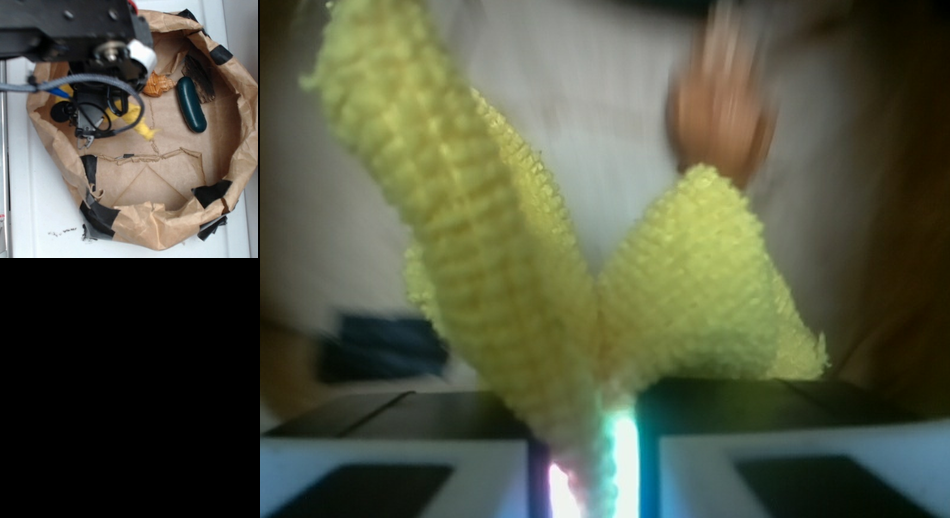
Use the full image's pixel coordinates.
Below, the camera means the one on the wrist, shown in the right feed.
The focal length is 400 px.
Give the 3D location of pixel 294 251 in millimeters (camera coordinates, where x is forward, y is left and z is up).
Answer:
(137, 118, 3)

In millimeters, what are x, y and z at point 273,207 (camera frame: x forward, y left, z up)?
(135, 125, 20)

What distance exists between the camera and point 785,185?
143 millimetres

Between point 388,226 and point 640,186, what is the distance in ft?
0.305

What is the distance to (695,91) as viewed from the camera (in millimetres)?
120

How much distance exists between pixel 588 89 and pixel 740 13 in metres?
0.056

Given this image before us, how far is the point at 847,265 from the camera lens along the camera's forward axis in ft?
0.479

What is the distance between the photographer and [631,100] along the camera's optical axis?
0.456 ft

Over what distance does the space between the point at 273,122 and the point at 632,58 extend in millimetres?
134

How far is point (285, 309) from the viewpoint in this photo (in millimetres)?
138

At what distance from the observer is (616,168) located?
14.2cm

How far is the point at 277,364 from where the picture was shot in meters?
0.138

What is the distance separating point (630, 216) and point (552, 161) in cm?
3.4

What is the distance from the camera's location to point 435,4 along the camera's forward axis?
5.15 inches
